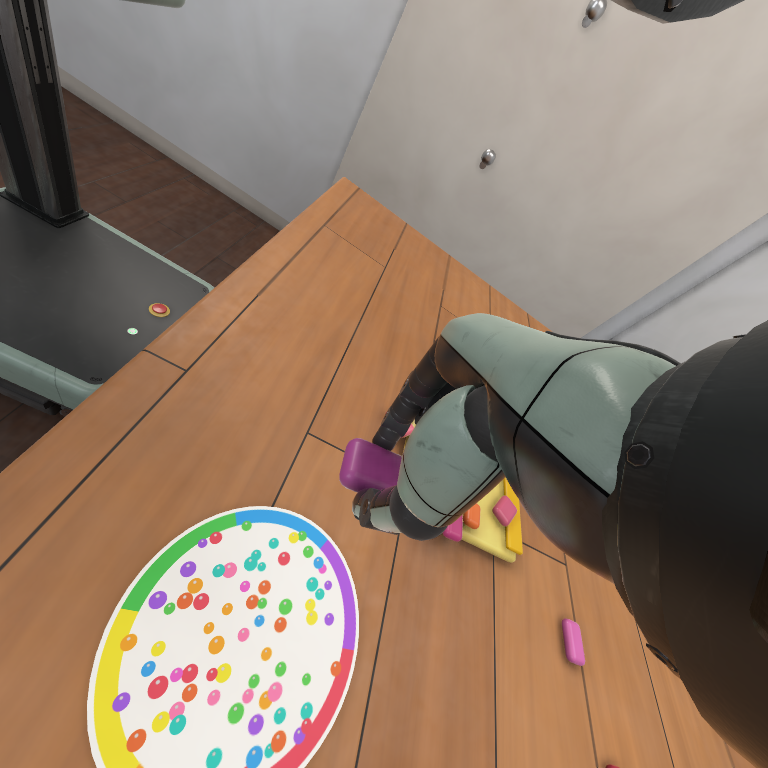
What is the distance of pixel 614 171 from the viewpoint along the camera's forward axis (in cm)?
126.3

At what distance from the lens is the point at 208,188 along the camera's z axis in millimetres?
1644

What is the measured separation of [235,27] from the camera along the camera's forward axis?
1226mm

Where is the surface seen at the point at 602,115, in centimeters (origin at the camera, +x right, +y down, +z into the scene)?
(78.5, -96.5, 116.2)

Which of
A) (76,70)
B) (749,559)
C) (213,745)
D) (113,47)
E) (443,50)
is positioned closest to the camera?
(749,559)

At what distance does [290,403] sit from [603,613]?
55.9 cm

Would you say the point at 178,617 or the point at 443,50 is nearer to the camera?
the point at 178,617

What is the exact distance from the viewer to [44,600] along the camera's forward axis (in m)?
0.22

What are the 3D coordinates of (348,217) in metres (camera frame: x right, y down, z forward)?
(-0.080, -0.376, 0.731)

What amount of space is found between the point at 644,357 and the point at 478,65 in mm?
1579

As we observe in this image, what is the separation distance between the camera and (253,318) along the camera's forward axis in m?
0.45

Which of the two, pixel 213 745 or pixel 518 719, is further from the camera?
pixel 518 719

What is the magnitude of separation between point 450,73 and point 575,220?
76.0 cm

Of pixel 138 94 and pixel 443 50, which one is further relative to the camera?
pixel 138 94

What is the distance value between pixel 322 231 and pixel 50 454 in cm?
54.7

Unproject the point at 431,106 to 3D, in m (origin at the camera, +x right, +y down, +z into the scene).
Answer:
(0.183, -1.070, 1.247)

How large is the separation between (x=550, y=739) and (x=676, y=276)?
1.86 meters

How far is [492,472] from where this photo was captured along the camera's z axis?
88 mm

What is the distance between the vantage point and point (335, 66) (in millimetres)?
1241

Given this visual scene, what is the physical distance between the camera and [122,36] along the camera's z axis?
1.32 m

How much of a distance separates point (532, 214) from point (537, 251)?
0.17m

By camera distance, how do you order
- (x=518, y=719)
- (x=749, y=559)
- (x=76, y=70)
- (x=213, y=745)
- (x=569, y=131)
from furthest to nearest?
(x=76, y=70)
(x=569, y=131)
(x=518, y=719)
(x=213, y=745)
(x=749, y=559)

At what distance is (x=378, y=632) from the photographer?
320mm
